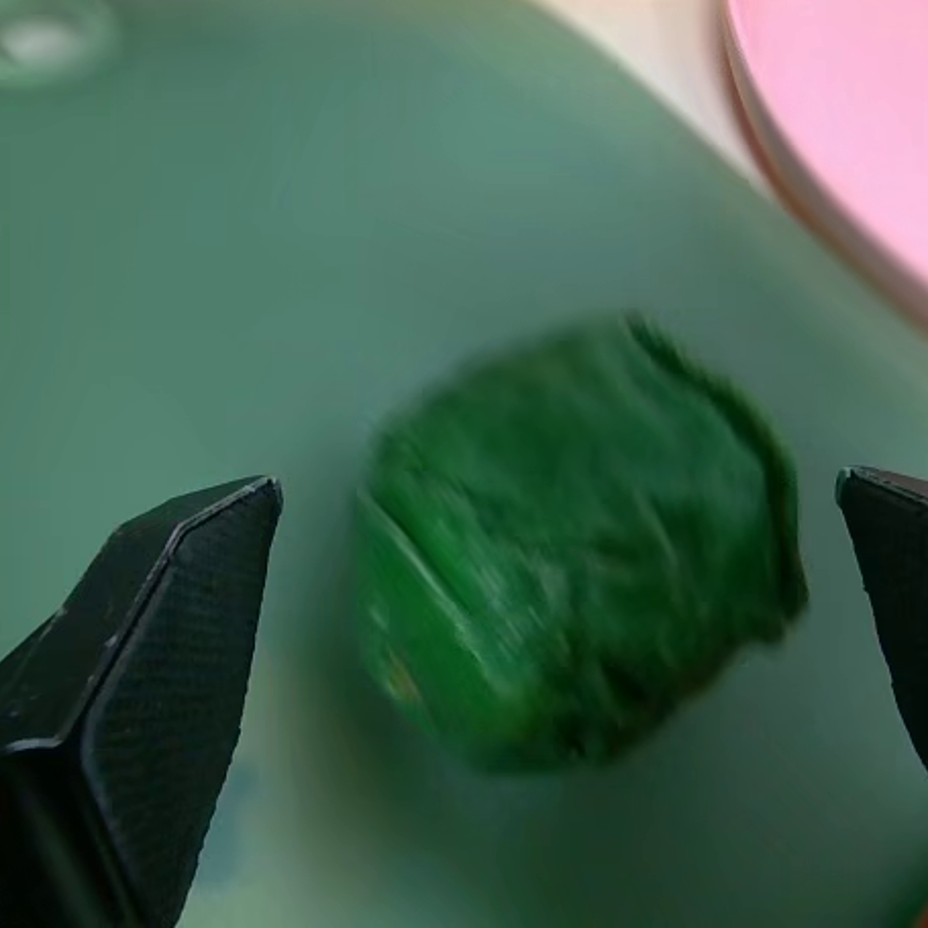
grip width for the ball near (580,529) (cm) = 5.9
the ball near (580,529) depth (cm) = 9.6
